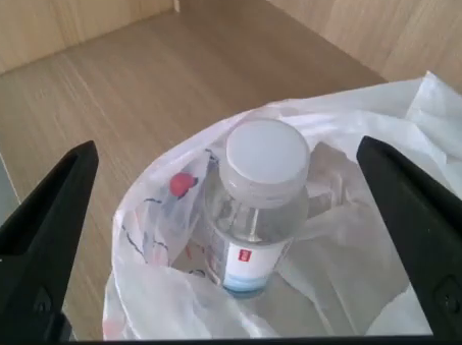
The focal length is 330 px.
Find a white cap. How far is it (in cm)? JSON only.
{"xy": [265, 162], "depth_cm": 15.9}
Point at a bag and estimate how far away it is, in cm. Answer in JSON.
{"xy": [340, 291], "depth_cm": 29.5}
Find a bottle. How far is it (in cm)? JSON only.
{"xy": [256, 199], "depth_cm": 16.3}
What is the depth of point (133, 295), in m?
0.24
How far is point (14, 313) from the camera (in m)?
0.07
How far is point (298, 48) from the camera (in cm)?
50.1
